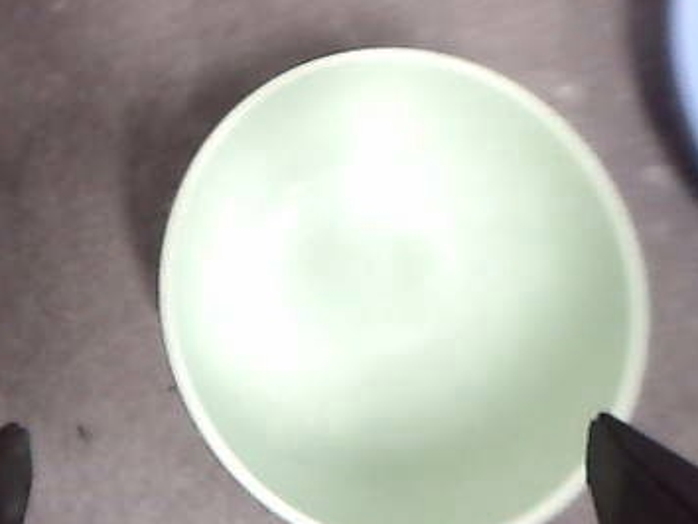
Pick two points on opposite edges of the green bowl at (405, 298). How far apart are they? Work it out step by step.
Real span ≈ 13.9 cm
Edges: (268, 506), (533, 97)
Span in the image = √((533 − 268)² + (506 − 97)²) = 487 px
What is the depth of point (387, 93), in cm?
26.8
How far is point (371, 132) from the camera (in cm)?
28.1
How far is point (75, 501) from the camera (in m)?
0.264
